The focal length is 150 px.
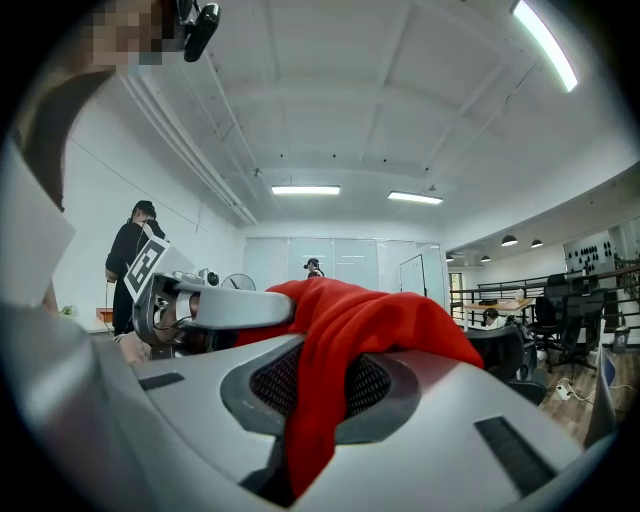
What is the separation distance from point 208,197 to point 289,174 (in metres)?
1.79

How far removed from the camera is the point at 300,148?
2630mm

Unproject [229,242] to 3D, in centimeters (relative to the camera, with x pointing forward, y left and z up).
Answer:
(324.4, 222.5, 34.2)

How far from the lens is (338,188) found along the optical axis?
253.7 cm

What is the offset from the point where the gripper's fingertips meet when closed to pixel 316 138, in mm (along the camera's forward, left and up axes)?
(2302, 116, 2283)

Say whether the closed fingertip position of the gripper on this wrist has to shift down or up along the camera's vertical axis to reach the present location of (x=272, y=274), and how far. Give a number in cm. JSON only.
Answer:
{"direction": "down", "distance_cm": 37.3}

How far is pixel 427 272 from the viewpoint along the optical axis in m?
3.73

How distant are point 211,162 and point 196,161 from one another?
3.010 feet

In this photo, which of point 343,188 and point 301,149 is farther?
point 343,188

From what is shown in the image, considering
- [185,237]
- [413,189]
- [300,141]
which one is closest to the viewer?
[185,237]

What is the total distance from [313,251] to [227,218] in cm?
224.5

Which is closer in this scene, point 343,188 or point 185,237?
point 185,237

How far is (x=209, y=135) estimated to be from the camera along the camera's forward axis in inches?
73.09

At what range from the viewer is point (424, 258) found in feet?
12.44

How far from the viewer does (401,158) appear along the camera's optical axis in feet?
8.84

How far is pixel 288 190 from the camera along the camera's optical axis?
8.440ft

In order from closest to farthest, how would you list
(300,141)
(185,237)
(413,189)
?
(185,237)
(300,141)
(413,189)

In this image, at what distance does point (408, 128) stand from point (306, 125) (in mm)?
1824

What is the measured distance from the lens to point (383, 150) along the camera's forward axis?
2567 millimetres

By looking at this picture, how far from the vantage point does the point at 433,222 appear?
157.05 inches

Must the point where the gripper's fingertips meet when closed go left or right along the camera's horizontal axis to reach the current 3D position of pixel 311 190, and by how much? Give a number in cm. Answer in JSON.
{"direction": "left", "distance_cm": 20.1}

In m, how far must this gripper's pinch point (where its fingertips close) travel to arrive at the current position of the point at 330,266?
3.52

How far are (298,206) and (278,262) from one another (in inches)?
61.89

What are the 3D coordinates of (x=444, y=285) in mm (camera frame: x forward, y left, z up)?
(3638, -3516, -830)

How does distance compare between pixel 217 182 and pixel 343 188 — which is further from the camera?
pixel 343 188

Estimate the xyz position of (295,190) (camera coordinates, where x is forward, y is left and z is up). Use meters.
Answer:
(2.581, 0.500, 1.206)

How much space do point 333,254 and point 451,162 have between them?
11.712 feet
